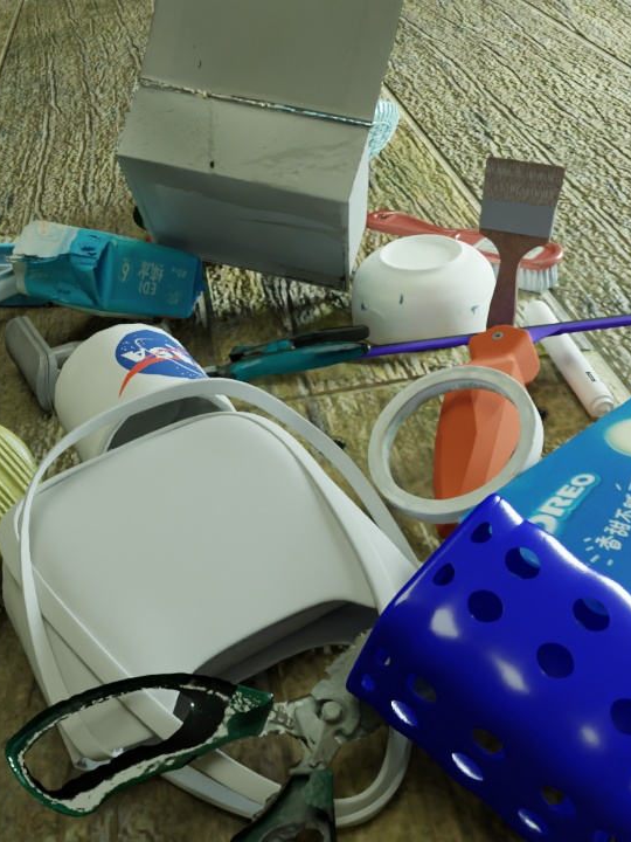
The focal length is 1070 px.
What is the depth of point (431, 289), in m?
0.75
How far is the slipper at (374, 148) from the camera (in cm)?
98.6
